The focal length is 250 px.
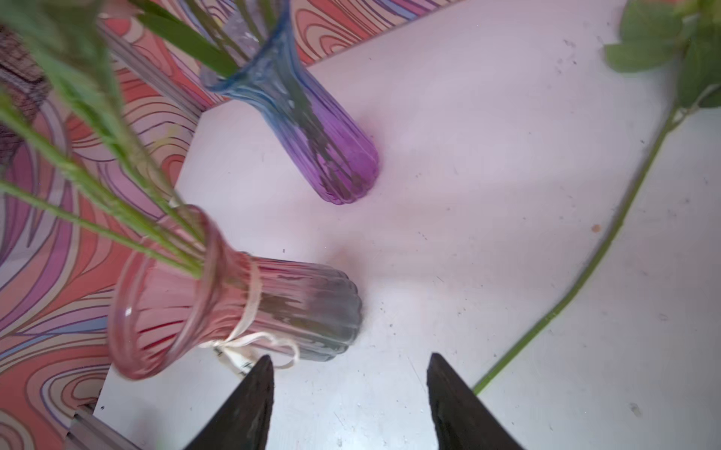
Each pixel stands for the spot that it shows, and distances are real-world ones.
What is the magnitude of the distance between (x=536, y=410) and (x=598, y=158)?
23.1 centimetres

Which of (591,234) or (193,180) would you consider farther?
(193,180)

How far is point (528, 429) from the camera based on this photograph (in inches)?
8.25

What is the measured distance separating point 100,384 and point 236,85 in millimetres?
723

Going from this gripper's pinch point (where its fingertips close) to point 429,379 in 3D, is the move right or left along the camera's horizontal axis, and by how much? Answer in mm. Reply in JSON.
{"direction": "right", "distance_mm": 32}

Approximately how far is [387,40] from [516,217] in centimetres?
38.1

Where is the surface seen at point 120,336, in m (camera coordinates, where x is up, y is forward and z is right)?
(-0.066, 0.158, -0.141)

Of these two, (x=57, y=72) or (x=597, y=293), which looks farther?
(x=597, y=293)

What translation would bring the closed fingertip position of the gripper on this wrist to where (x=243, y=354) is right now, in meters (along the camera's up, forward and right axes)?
(-0.034, 0.082, -0.070)

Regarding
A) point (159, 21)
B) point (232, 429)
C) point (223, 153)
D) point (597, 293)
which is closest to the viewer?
point (232, 429)

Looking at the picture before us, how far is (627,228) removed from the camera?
0.22 meters

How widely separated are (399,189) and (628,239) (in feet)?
0.73

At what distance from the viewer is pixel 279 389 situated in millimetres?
327

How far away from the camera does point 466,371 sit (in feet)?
0.80

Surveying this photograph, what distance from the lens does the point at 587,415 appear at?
198mm

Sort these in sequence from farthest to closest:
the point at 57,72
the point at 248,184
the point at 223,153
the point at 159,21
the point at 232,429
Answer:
the point at 223,153 → the point at 248,184 → the point at 159,21 → the point at 57,72 → the point at 232,429

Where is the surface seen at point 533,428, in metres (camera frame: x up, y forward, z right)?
(-0.159, 0.209, 0.157)

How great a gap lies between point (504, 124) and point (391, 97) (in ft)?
0.58

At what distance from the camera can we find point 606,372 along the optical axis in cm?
20.1

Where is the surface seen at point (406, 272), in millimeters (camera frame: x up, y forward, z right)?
(-54, 302, 72)

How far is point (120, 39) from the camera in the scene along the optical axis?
0.60 meters

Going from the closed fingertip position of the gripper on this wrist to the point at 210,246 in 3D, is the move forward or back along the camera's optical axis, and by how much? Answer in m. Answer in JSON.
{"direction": "forward", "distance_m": 0.051}

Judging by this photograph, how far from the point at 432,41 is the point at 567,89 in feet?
0.70

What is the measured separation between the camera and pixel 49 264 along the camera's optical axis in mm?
504

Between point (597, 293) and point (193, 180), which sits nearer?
point (597, 293)

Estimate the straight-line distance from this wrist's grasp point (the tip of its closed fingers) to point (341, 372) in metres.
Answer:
0.23

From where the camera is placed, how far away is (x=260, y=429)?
8.0 cm
